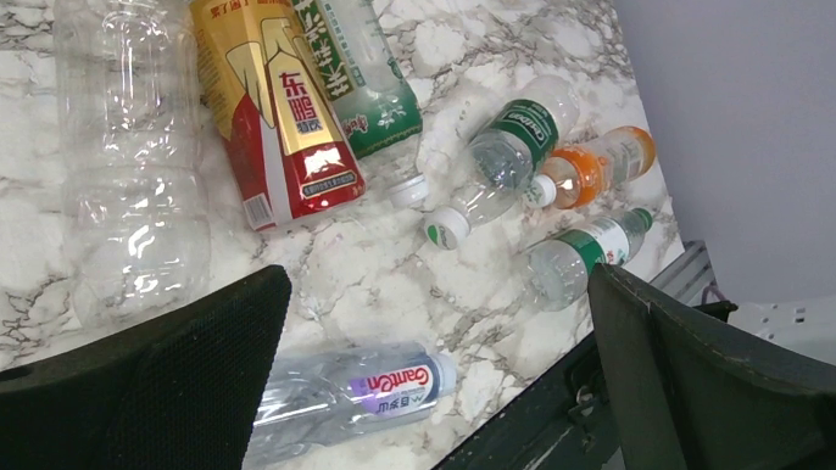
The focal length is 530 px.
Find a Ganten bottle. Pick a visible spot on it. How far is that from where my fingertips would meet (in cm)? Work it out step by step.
Where the fingertips would meet: at (437, 274), depth ≈ 14.9 cm
Ganten bottle: at (357, 391), depth ≈ 31.5 cm
Forward = object depth - fingertip depth = 31.5 - 14.9 = 16.6 cm
Right of the fingertips ≈ -5.6 cm
Down from the fingertips ≈ 9.1 cm
Total distance = √(forward² + right² + down²) = √(16.6² + (-5.6)² + 9.1²) = 19.7 cm
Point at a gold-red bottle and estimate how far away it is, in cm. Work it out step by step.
Location: (276, 111)
Edge pixels: (203, 92), (311, 52)
Span in pixels = √((311 - 203)² + (92 - 52)²) = 115 px
Actual span ≈ 6.8 cm
Distance from the camera = focal length · actual span / span in pixels = 530 · 6.8 / 115 = 31.3 cm
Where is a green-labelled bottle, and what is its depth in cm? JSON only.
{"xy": [345, 32], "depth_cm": 34.8}
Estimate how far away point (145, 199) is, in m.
0.287
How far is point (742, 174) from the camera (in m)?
0.754
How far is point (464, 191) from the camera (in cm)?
47.8
